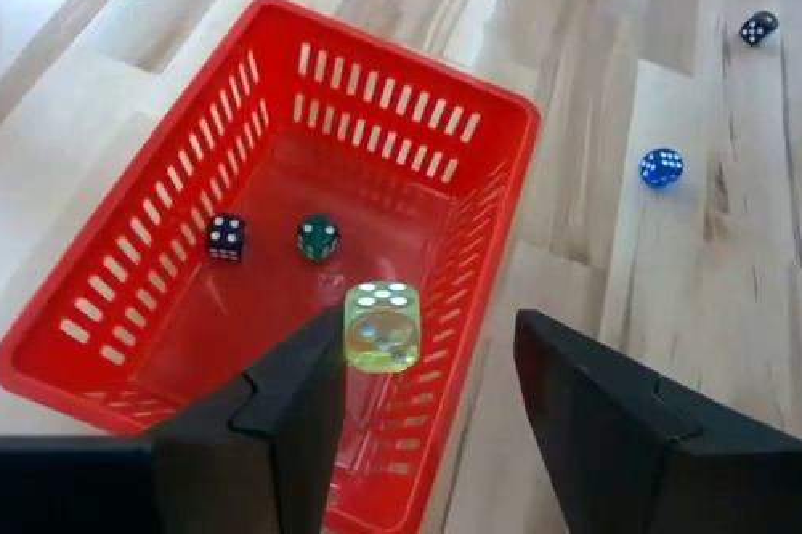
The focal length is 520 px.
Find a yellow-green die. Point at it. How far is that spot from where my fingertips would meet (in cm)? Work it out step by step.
Where the fingertips would meet: pixel (433, 341), depth: about 11.0 cm
Yellow-green die: pixel (382, 324), depth: about 9.9 cm
Forward = object depth - fingertip depth = 9.9 - 11.0 = -1.1 cm
Right of the fingertips: about -1.1 cm
Down from the fingertips: about -0.5 cm
Distance = sqrt(forward^2 + right^2 + down^2) = sqrt((-1.1)^2 + (-1.1)^2 + (-0.5)^2) = 1.6 cm
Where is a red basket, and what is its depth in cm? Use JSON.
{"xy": [270, 212], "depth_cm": 21.7}
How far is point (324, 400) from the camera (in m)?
0.084
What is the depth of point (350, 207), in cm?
22.4
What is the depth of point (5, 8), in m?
0.242
